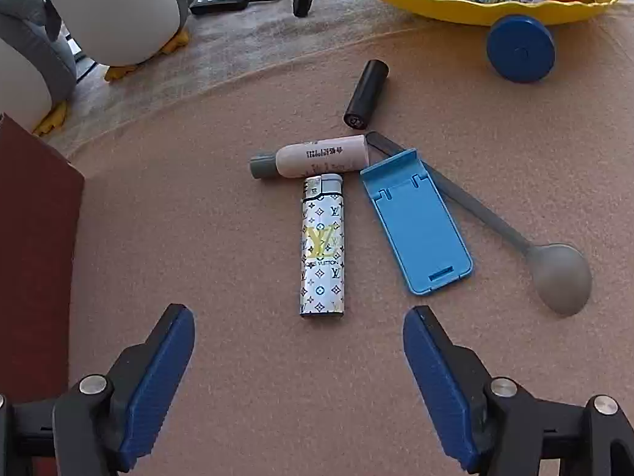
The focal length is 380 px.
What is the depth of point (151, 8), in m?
0.299
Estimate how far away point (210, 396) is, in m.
0.189
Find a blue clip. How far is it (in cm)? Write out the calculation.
Location: (422, 232)
Opposite edges: (387, 235), (446, 208)
Apparent size = √((446 - 387)² + (235 - 208)²) = 65 px
Real size ≈ 3.5 cm
Depth = focal length × real size / apparent size = 380 × 3.5 / 65 = 20.5 cm
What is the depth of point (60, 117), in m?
0.358
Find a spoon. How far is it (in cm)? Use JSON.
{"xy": [558, 268], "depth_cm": 16.0}
